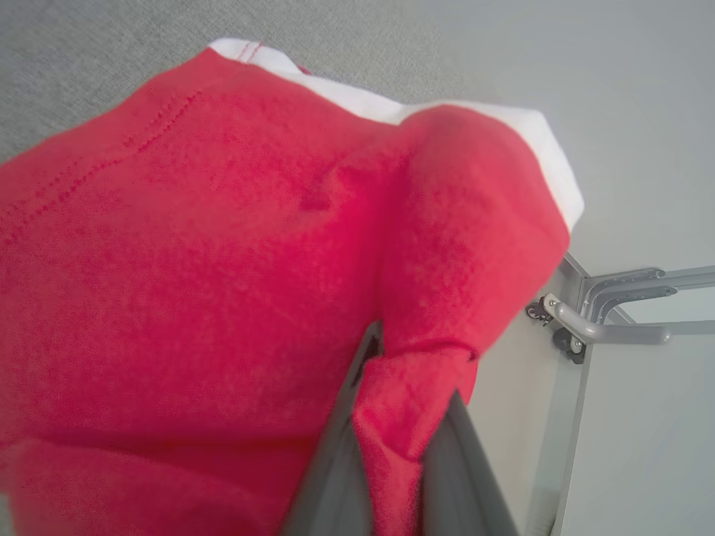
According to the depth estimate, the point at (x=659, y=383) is 19.5 inches from the camera.
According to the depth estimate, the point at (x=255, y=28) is 7.5 inches from the camera.
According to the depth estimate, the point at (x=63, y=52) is 5.8 inches from the camera.
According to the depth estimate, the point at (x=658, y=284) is 24.5 inches from the camera.
